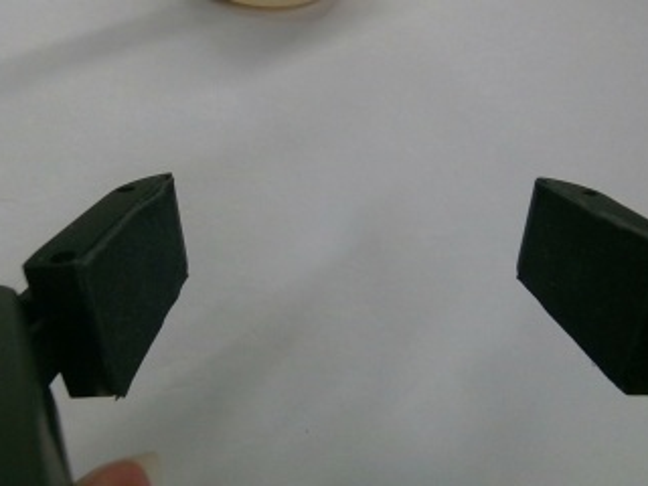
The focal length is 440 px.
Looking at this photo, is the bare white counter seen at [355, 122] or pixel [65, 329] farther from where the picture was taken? The bare white counter seen at [355, 122]
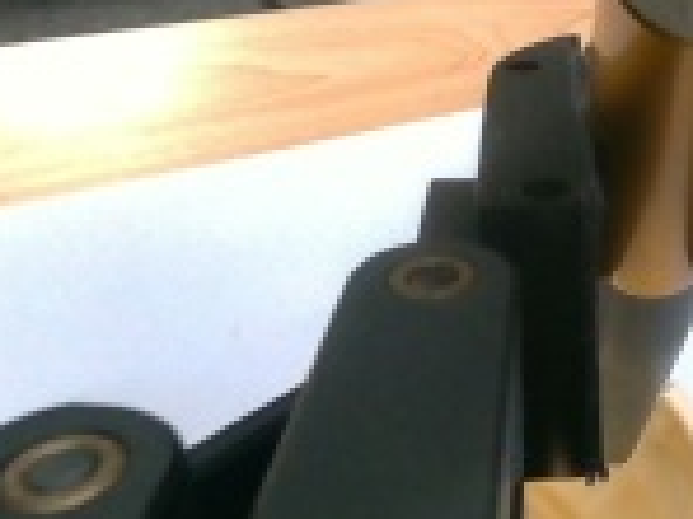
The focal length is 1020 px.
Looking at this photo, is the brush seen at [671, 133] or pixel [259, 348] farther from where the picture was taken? Pixel [259, 348]
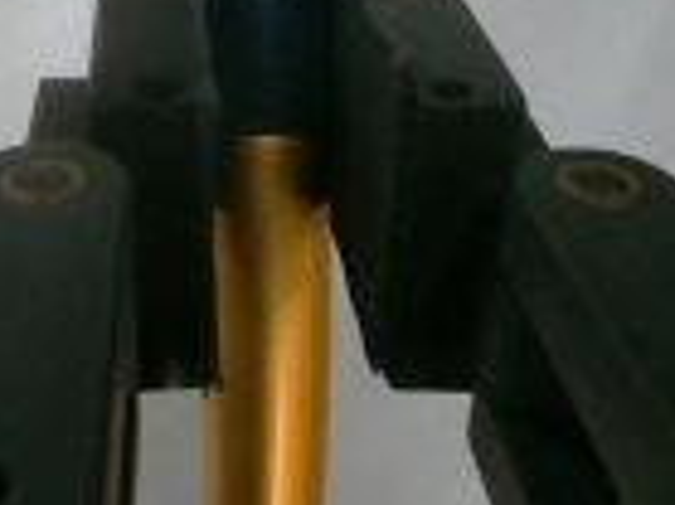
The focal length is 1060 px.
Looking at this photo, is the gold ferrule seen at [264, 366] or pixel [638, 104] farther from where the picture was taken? Pixel [638, 104]
